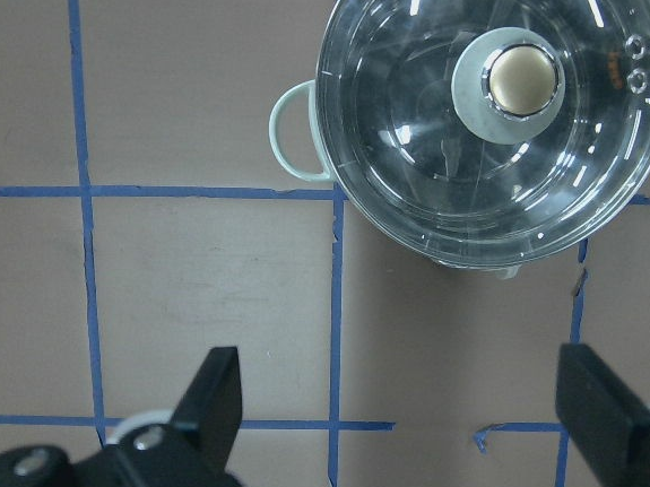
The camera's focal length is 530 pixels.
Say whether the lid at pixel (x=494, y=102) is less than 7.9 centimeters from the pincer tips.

No.

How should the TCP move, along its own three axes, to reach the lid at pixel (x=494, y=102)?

Right by 6.2 centimeters; up by 8.1 centimeters; forward by 16.5 centimeters.

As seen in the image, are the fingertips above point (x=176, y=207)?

No.

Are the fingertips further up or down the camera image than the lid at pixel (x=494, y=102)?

Down.

